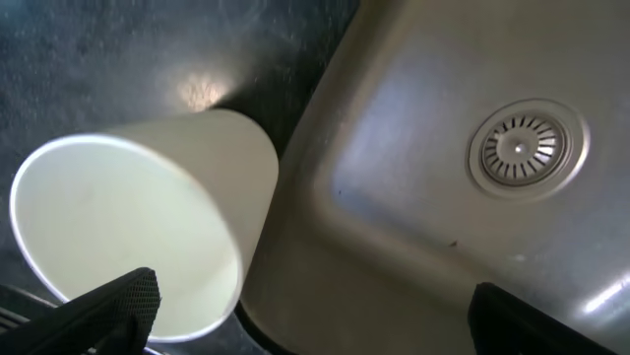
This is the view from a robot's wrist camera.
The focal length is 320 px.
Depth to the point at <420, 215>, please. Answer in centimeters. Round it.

18 centimeters

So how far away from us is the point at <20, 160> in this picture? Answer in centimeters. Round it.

20 centimeters

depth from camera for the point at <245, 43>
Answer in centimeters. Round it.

15 centimeters

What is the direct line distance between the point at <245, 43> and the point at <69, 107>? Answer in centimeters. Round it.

11 centimeters

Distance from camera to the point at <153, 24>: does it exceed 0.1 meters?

yep

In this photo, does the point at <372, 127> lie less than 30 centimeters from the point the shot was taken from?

yep

